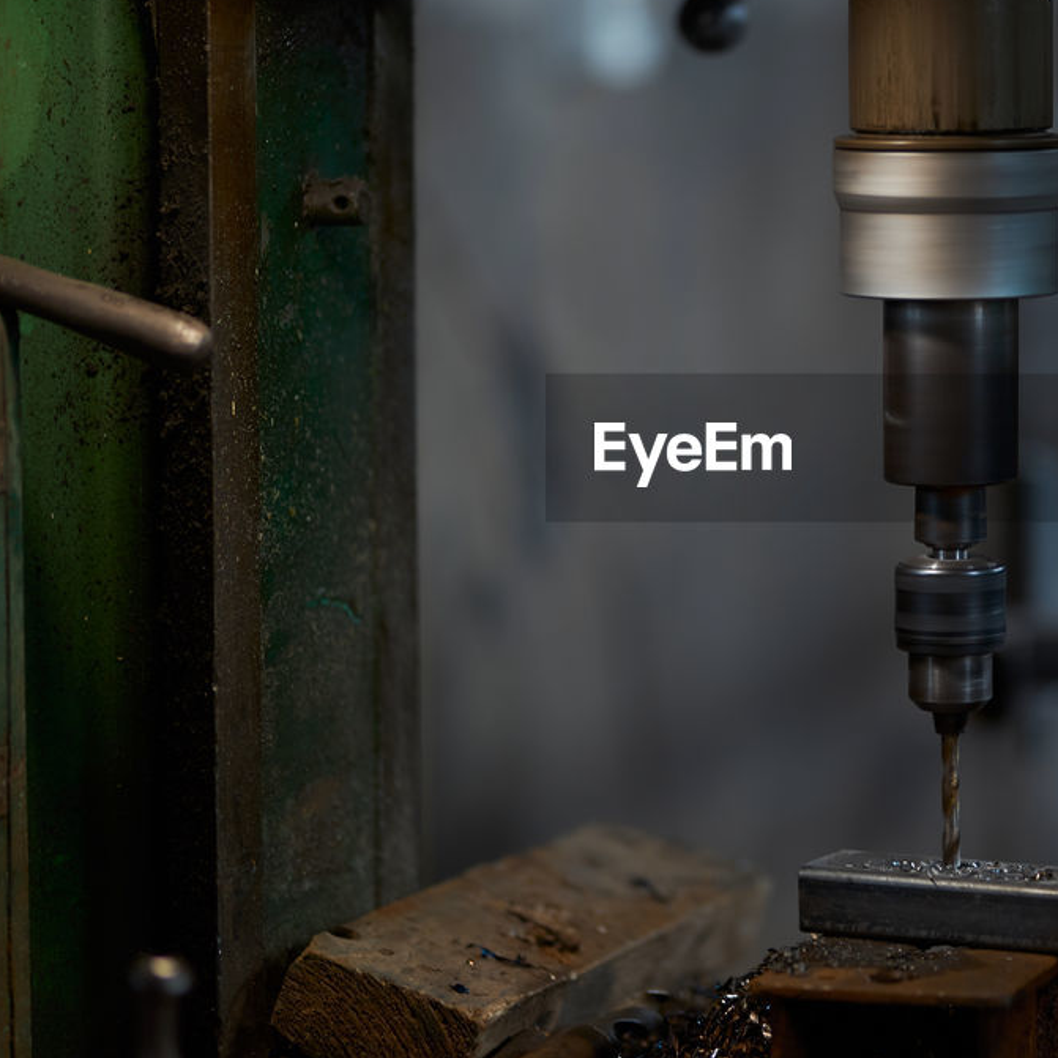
Operator: i need the depth for the wooden support block @ [516, 954]
1) 4.14 metres
2) 7.12 metres
3) 2.41 metres
4) 1.40 metres
Robot: 4
Operator: i need the depth for the drill bit
1) 1.87 metres
2) 0.90 metres
3) 1.30 metres
4) 2.70 metres
Robot: 3
Operator: i need the depth for the spot at [1002, 136]
1) 1.23 metres
2) 1.87 metres
Robot: 1
Operator: i need the depth for the spot at [915, 156]
1) 1.23 metres
2) 0.44 metres
3) 0.73 metres
4) 0.26 metres
Robot: 1
Operator: i need the depth for the spot at [380, 92]
1) 0.66 metres
2) 1.41 metres
Robot: 2
